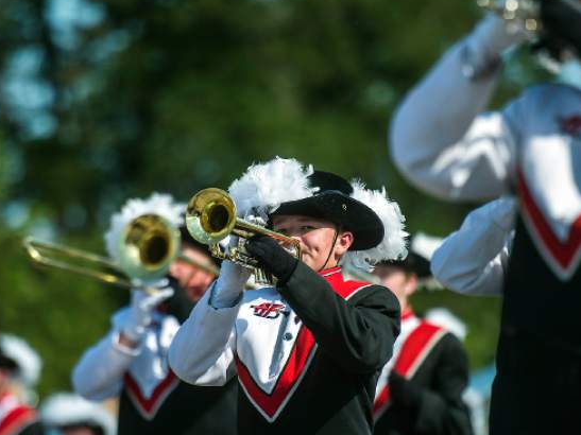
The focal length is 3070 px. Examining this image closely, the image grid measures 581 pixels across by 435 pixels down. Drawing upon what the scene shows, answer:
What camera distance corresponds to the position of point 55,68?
54.6 metres

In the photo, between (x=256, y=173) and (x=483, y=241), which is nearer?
(x=483, y=241)

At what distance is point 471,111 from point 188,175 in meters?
44.1

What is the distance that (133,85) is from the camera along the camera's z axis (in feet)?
178

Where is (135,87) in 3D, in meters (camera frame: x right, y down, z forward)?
(-2.74, -2.30, 54.29)

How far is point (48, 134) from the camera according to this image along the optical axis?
2131 inches

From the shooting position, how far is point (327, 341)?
36.5 feet

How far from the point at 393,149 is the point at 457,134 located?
25 cm

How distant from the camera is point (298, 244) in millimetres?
12133

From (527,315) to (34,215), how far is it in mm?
28860

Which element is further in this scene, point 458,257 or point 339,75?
point 339,75

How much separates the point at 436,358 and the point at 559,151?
10243mm

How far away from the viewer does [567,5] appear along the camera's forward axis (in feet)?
24.7

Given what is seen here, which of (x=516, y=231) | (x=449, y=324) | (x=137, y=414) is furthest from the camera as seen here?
(x=449, y=324)

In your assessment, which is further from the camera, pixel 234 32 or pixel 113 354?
pixel 234 32

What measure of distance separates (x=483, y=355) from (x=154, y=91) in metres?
13.0

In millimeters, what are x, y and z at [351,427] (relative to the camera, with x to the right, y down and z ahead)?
(228, 789, 11542)

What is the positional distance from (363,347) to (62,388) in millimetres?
28536

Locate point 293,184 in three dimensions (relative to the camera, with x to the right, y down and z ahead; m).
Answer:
(0.01, -0.13, 12.26)

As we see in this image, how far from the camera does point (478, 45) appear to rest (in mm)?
7768

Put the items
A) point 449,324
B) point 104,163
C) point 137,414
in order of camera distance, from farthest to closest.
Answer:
point 104,163
point 449,324
point 137,414

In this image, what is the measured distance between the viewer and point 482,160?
801cm

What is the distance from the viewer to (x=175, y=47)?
180 feet
